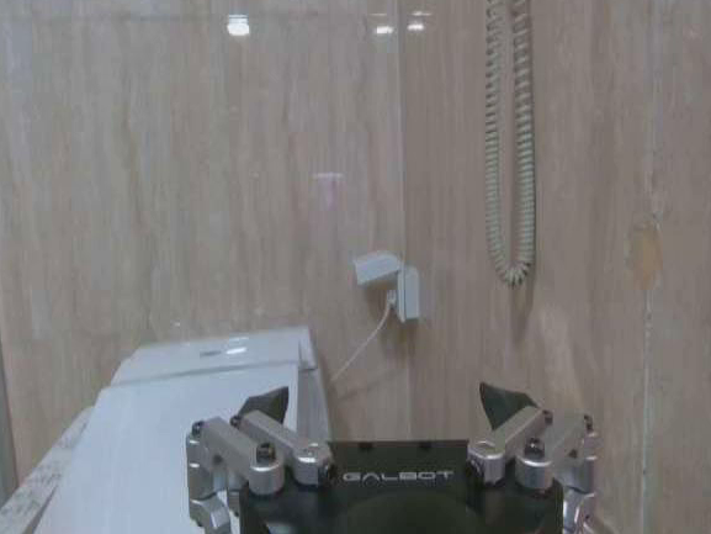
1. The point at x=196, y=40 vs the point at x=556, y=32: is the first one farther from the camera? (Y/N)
Y
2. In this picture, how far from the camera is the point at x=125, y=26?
92.7 cm
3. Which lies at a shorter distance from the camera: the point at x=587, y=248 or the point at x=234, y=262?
The point at x=587, y=248
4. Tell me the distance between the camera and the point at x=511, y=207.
46.3 cm
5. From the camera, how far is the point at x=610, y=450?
30.3 cm
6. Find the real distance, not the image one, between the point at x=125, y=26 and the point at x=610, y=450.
109.8 cm
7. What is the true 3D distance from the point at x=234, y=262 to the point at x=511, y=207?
66.9 cm
